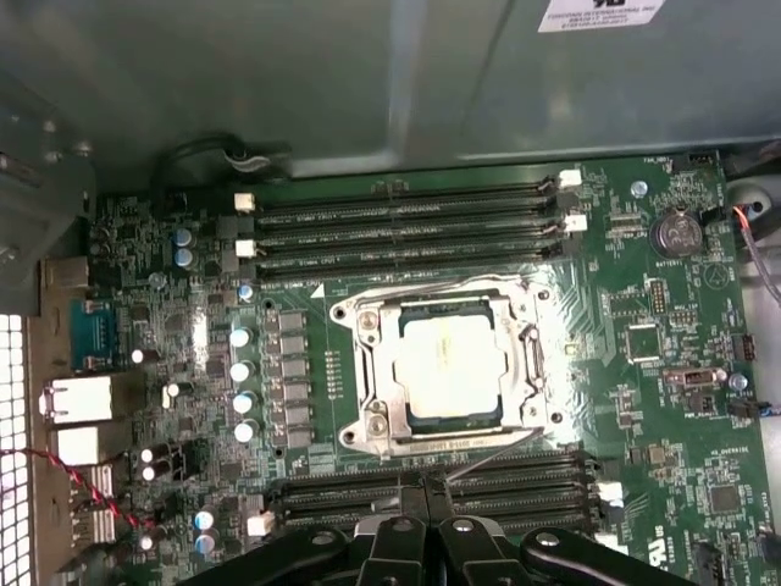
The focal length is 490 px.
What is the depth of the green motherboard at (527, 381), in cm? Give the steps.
Physical size ≈ 27.9 cm
Edge pixels: (149, 405), (751, 368)
Size in pixels = √((751 - 149)² + (405 - 368)²) = 603 px
Depth = focal length × physical size / size in pixels = 490 × 27.9 / 603 = 22.7 cm
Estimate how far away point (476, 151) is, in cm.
21.6
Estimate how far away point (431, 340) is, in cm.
21.3
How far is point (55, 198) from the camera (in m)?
0.163
